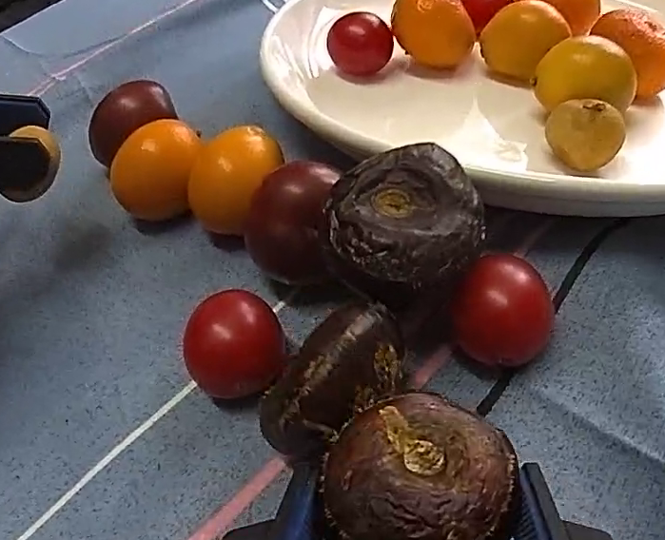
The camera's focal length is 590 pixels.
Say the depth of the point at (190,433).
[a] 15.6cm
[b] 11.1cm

[a] 15.6cm

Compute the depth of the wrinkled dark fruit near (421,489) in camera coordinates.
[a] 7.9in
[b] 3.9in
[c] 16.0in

[b] 3.9in

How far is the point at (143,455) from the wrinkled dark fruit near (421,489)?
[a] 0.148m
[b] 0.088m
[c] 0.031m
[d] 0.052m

[b] 0.088m

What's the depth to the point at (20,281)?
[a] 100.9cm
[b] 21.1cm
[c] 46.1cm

[b] 21.1cm

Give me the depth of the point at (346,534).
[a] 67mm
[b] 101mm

[b] 101mm

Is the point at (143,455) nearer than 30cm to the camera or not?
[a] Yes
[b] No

[a] Yes

